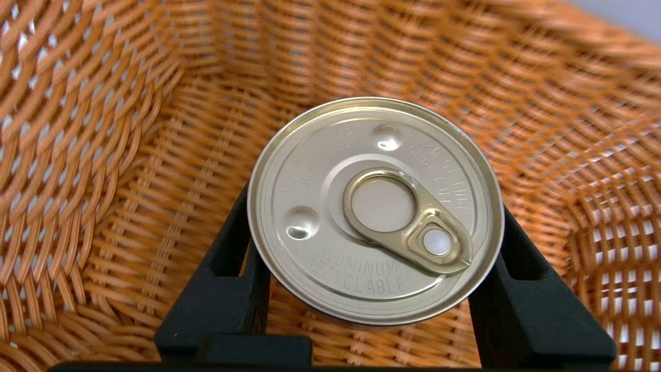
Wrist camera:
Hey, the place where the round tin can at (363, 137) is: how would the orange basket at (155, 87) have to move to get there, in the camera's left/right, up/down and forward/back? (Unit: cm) right: 9, down: 3, back: 6
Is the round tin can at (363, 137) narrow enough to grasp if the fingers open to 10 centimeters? yes
